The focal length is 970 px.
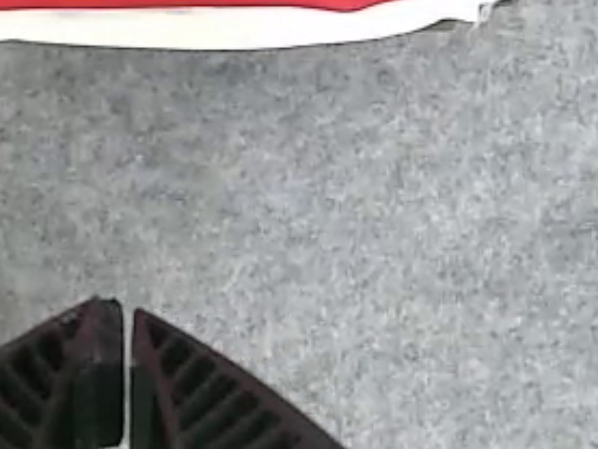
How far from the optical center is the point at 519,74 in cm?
27.7

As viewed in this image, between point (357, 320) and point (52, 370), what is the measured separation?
0.173m

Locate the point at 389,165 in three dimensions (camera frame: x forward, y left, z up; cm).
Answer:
(27.5, -2.5, 1.7)

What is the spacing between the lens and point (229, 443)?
0.105 meters

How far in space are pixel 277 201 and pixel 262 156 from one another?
0.014 metres

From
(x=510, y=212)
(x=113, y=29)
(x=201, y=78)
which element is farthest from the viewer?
(x=510, y=212)

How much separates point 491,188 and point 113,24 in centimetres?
12.6

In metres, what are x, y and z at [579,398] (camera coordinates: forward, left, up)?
(0.311, -0.084, -0.052)

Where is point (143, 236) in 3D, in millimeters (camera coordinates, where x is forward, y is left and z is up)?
(262, 42, -3)

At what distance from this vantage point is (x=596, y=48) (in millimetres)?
281

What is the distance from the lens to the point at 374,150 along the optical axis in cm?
27.3

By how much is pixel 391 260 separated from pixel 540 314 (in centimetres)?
5.0

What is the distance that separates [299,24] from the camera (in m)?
0.217

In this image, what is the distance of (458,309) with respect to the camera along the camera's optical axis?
0.960 feet

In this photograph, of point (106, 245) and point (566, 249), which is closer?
point (106, 245)

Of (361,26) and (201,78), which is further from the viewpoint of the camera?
(201,78)

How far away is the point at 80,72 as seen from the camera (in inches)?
9.68

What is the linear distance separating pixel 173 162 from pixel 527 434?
0.458 feet

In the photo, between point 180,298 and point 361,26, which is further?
point 180,298

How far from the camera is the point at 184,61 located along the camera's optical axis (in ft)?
0.828

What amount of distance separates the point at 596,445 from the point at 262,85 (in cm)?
15.6

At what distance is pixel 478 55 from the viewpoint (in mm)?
273

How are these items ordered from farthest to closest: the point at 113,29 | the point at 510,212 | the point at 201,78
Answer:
the point at 510,212, the point at 201,78, the point at 113,29
